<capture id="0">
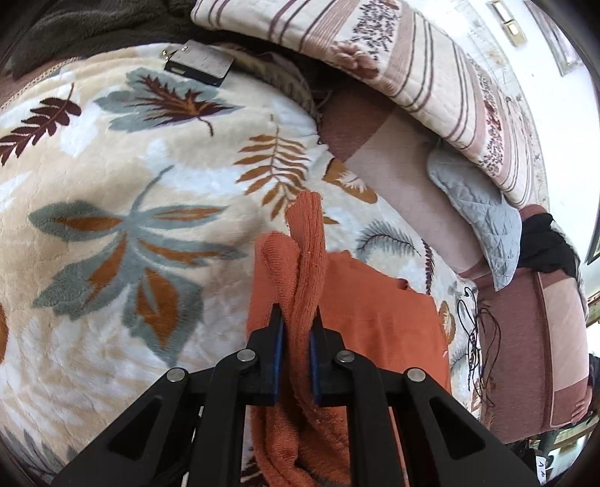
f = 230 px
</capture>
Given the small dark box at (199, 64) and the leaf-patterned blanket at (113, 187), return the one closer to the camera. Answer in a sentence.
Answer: In the comparison between the small dark box at (199, 64) and the leaf-patterned blanket at (113, 187), the closer to the camera is the leaf-patterned blanket.
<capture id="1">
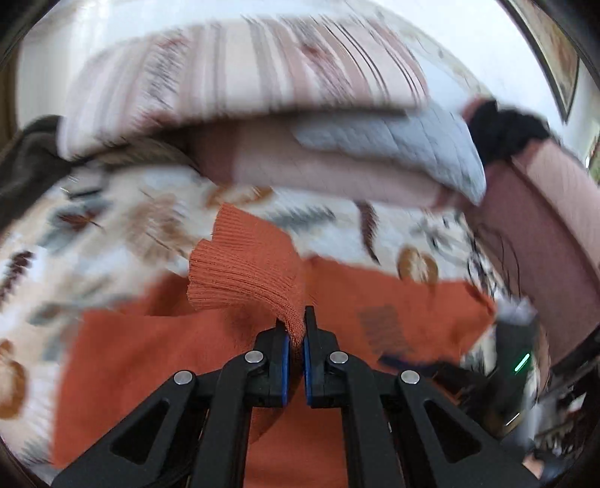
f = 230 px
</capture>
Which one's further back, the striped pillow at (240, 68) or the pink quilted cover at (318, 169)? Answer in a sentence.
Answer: Measured from the camera, the farther of the striped pillow at (240, 68) and the pink quilted cover at (318, 169) is the pink quilted cover.
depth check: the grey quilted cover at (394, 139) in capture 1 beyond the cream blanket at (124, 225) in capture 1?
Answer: Yes
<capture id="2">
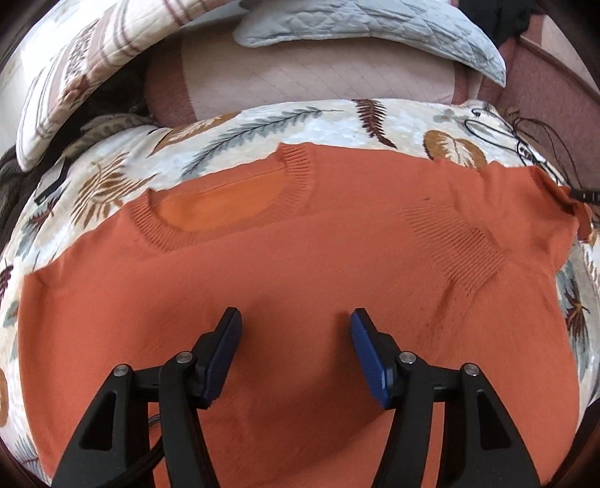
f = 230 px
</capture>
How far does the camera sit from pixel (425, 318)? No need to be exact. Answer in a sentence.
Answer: Pixel (425, 318) appears at a camera distance of 12 cm.
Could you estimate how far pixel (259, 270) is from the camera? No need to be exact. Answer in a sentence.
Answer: Pixel (259, 270) has a depth from the camera of 14 cm.
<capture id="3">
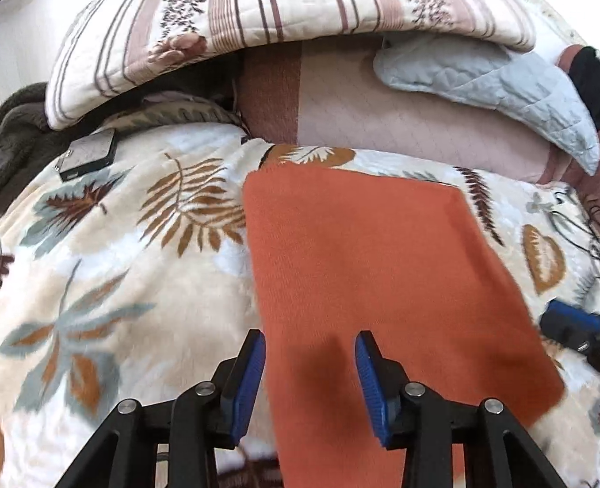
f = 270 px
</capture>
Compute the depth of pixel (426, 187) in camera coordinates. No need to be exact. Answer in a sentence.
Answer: The depth at pixel (426, 187) is 25 cm.
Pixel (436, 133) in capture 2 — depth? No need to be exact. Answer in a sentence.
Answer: The depth of pixel (436, 133) in capture 2 is 28 cm.
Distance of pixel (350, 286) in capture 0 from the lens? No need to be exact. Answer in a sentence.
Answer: From the lens, pixel (350, 286) in capture 0 is about 26 cm away.
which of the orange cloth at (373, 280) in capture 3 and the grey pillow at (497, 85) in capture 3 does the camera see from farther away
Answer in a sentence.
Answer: When the orange cloth at (373, 280) in capture 3 and the grey pillow at (497, 85) in capture 3 are compared by camera distance, the farther is the grey pillow.
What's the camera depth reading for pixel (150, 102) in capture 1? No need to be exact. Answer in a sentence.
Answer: The estimated depth of pixel (150, 102) in capture 1 from the camera is 22 cm.
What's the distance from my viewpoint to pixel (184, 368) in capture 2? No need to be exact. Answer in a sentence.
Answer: Pixel (184, 368) in capture 2 is at a depth of 7 cm.
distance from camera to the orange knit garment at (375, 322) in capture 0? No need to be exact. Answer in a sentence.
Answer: The z-distance from the camera to the orange knit garment at (375, 322) in capture 0 is 26 cm.
